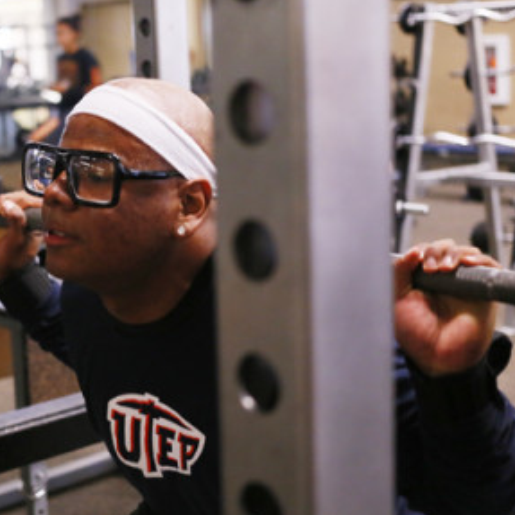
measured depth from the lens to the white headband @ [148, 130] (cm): 214.6
